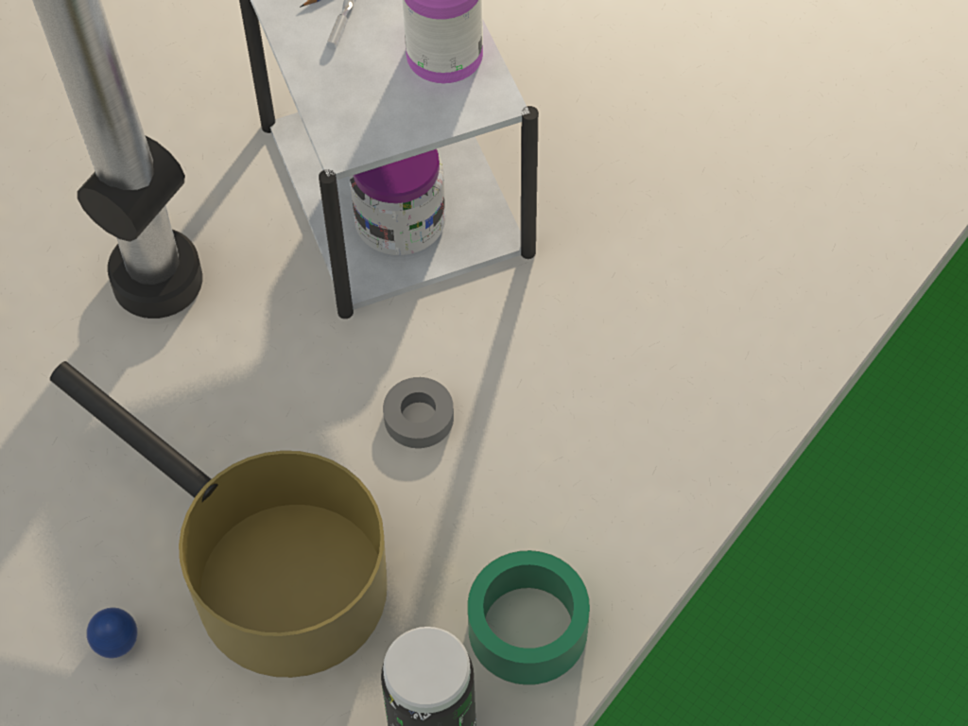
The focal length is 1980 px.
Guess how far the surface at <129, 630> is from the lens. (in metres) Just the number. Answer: 1.66
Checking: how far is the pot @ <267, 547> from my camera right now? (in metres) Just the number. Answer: 1.73
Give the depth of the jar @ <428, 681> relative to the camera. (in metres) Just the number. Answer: 1.52
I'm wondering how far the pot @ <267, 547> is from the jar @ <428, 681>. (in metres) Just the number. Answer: 0.27
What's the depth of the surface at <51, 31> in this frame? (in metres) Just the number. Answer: 1.55
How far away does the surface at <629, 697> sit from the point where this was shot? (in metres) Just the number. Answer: 2.38
